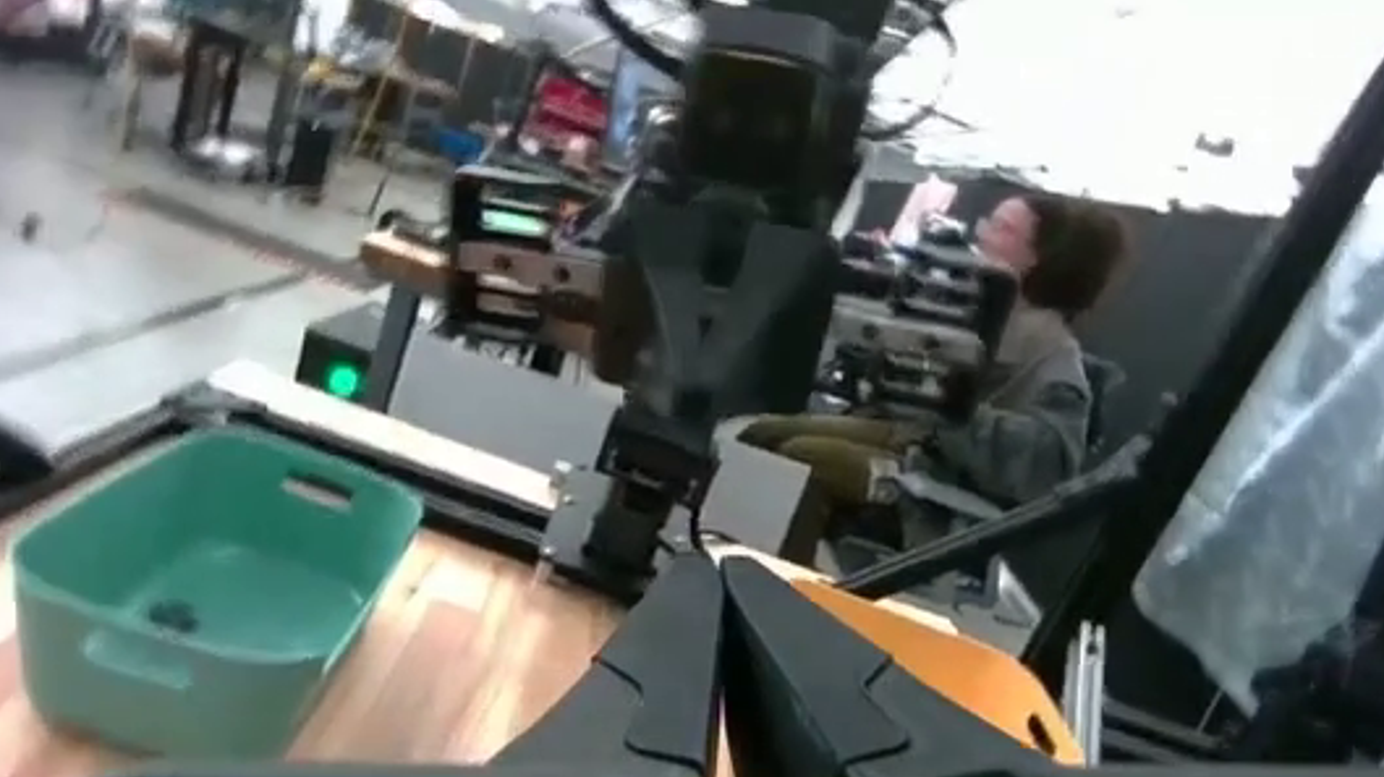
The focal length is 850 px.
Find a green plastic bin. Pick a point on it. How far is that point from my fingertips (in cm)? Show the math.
Where the fingertips would meet: pixel (727, 599), depth ≈ 11.0 cm
Green plastic bin: pixel (98, 550), depth ≈ 42.9 cm
Forward = object depth - fingertip depth = 42.9 - 11.0 = 31.9 cm
Right of the fingertips ≈ -29.1 cm
Down from the fingertips ≈ 3.2 cm
Straight-line distance = √(forward² + right² + down²) = √(31.9² + (-29.1)² + 3.2²) = 43.3 cm
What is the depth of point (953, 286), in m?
0.28
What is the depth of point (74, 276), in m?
3.30
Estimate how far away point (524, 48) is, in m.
5.02
